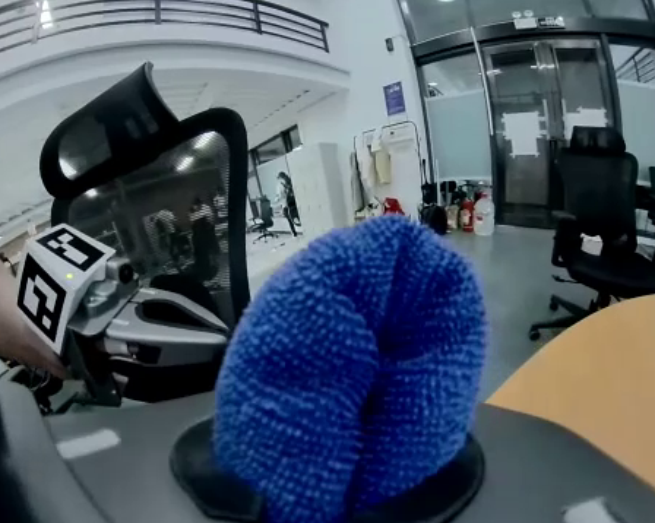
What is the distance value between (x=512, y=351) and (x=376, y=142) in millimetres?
2921

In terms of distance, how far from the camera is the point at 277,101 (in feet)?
11.885

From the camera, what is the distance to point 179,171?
12.80 inches

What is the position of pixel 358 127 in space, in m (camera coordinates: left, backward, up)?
(-0.493, -3.233, 2.140)

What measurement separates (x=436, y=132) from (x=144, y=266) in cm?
359.8

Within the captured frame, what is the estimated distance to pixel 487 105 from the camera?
211.0 cm

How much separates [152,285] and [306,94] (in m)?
4.345

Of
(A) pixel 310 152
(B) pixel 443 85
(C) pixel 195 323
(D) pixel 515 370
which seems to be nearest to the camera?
(C) pixel 195 323

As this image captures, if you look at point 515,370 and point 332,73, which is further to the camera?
point 332,73

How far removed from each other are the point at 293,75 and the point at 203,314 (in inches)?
129.52

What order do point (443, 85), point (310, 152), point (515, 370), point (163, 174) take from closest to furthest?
point (163, 174)
point (515, 370)
point (443, 85)
point (310, 152)

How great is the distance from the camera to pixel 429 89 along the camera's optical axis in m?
2.577

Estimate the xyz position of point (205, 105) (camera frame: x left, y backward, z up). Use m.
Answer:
(1.846, -2.733, 2.359)

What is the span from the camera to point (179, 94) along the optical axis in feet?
7.487

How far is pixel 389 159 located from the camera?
300.7 cm

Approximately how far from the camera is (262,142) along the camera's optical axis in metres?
5.172

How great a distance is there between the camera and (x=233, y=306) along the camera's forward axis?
1.189ft

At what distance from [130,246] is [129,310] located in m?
0.274

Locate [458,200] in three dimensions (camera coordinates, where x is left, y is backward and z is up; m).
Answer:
(-2.149, -3.282, 1.012)

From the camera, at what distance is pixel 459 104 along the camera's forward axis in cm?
238.2

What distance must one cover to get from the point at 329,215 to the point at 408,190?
57.74 inches

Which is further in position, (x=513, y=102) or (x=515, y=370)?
(x=513, y=102)

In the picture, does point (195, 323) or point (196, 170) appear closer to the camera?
point (195, 323)
